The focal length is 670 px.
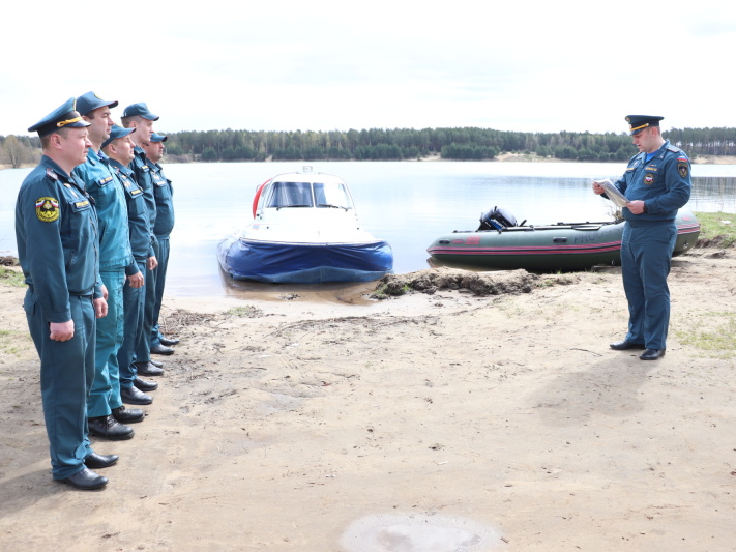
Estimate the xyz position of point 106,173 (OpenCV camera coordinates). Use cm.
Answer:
(-155, -60, 396)

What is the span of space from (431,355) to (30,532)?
3.48 m

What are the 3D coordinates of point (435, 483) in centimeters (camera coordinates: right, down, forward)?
(34, 105, 338)

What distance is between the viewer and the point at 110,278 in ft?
13.1

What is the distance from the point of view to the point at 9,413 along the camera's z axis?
4339mm

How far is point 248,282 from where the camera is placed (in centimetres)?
1232

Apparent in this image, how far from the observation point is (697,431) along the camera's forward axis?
3956 mm

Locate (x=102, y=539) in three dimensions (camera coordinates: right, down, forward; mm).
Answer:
(-1129, 1121, 2863)

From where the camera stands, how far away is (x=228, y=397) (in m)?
4.72

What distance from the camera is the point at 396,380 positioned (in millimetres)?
5075

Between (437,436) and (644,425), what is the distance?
4.24 feet

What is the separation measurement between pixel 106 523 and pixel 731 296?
7208mm

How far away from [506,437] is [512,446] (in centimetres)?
14

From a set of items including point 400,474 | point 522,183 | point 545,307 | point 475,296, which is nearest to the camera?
point 400,474

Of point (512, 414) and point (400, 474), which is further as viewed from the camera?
point (512, 414)

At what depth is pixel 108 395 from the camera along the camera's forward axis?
3.98 m

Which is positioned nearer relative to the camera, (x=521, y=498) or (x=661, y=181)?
(x=521, y=498)

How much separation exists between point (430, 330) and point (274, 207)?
7.21m

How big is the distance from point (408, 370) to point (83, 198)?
2.86 meters

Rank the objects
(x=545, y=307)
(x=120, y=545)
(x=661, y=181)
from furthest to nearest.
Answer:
(x=545, y=307) > (x=661, y=181) > (x=120, y=545)

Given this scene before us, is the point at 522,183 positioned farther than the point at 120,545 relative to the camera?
Yes

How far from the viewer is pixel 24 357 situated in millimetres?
5554

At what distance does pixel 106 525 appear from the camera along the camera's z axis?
9.76 ft
